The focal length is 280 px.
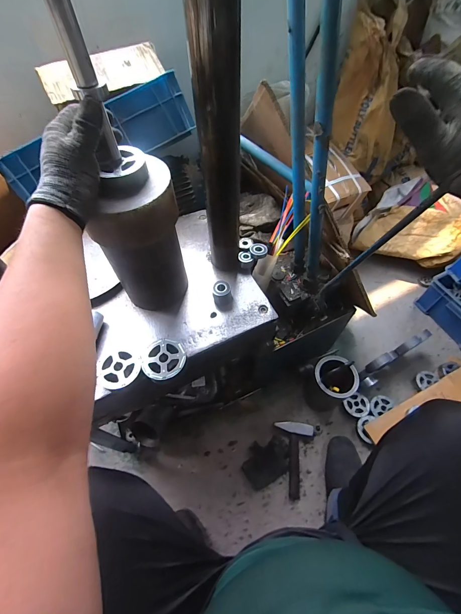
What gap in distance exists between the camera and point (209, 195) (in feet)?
1.621

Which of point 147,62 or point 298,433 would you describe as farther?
point 298,433

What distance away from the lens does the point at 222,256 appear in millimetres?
592

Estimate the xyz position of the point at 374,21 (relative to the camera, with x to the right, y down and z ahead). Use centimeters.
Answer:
(44.8, -88.7, 85.1)

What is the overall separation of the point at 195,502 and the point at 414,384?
792mm

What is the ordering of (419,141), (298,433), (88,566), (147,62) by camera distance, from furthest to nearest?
(298,433), (147,62), (419,141), (88,566)

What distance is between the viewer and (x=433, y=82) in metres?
0.259

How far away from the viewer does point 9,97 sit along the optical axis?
73.4 cm

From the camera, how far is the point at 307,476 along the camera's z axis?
0.808 m

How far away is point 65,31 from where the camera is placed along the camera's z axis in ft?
0.901

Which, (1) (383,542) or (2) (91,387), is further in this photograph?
(1) (383,542)

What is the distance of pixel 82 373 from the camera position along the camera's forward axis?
246mm

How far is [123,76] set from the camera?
0.607 metres

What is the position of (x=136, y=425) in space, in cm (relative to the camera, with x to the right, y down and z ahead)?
(-25.8, 32.7, 77.9)

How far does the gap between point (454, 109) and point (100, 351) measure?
592mm

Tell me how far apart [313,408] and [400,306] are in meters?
0.583

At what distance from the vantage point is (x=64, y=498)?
195 mm

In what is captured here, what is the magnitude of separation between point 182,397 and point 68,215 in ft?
2.057

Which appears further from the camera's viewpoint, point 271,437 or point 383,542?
point 271,437

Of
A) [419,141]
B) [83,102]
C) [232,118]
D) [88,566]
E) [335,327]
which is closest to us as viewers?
[88,566]

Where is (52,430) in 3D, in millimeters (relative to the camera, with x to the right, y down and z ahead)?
(-131, 92, 209)

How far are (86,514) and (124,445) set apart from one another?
60.1 cm

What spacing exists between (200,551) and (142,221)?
1.648 ft
